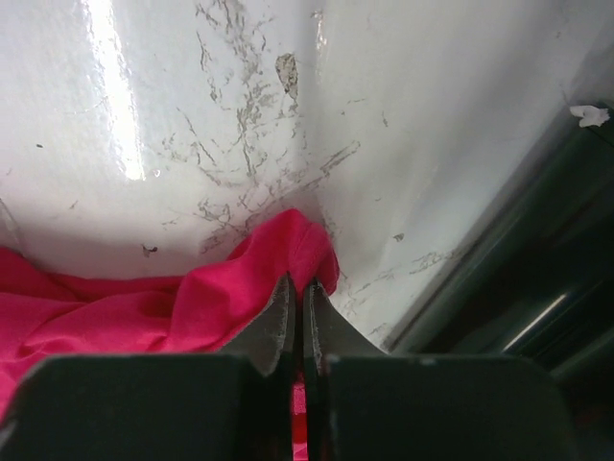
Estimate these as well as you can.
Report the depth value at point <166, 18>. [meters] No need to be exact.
~0.11 m.
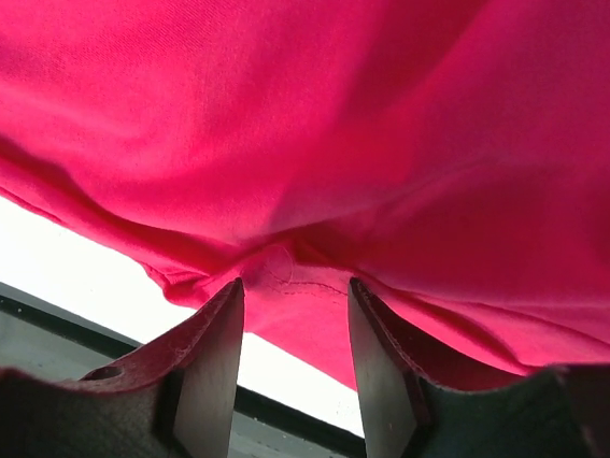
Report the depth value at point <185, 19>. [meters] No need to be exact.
~0.10 m.
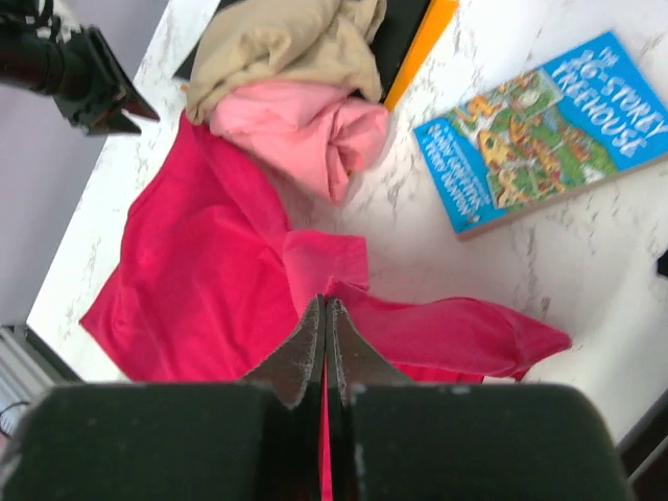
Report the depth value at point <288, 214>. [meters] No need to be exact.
~0.51 m.
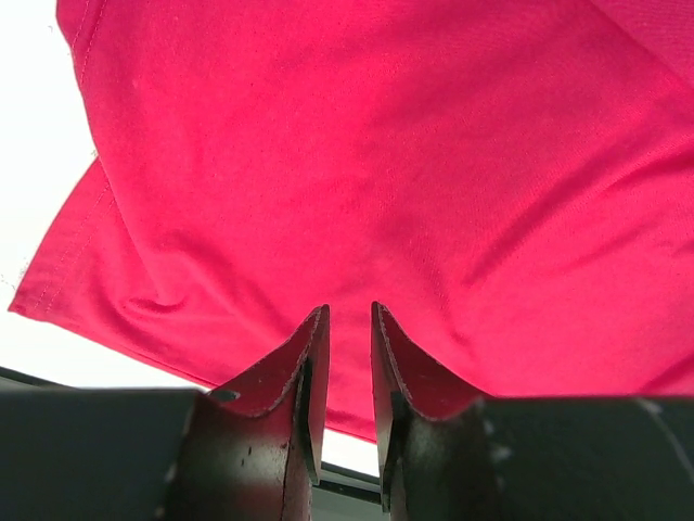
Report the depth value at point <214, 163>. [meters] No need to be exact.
~0.23 m.
